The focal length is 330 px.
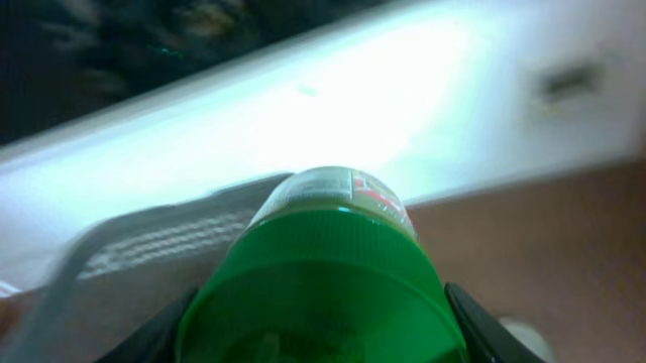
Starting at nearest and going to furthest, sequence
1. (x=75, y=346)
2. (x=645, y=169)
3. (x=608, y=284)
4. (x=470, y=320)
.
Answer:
(x=470, y=320) → (x=75, y=346) → (x=608, y=284) → (x=645, y=169)

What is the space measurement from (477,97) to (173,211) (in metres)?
0.547

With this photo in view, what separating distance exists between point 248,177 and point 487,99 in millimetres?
465

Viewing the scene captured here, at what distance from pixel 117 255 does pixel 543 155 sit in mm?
812

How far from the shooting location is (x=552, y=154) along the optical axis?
0.635m

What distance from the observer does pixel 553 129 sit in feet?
1.948

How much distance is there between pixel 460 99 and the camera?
0.553 meters

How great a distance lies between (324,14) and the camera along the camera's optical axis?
0.525 meters

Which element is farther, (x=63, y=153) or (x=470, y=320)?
(x=63, y=153)

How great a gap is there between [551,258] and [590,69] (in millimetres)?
316

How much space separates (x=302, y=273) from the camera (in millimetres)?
66

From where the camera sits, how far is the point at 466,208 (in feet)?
2.236

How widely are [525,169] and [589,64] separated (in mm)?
221

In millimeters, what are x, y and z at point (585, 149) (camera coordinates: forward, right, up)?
(627, 514, 60)

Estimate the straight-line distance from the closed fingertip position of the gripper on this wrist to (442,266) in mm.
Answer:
576

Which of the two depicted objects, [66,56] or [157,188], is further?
[157,188]

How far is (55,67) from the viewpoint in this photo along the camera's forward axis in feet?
1.889

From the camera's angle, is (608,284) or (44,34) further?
(44,34)

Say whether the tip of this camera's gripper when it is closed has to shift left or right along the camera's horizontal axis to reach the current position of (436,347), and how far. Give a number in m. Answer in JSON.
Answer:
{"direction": "right", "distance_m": 0.024}

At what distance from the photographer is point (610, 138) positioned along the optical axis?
1.997 ft

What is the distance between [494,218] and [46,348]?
759 millimetres

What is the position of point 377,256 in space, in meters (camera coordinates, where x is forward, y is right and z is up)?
(0.070, 0.012, -0.016)

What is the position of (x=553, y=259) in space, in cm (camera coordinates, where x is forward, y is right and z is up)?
(55.4, 39.9, -13.5)

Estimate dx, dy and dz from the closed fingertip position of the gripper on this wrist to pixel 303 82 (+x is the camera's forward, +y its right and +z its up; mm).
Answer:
(435, -27, 194)

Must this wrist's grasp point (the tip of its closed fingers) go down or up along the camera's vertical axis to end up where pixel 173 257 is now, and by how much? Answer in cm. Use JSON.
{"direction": "down", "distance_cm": 10.7}

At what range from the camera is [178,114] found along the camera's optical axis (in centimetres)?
57.0

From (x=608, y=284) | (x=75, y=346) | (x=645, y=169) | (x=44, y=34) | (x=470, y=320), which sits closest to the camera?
(x=470, y=320)
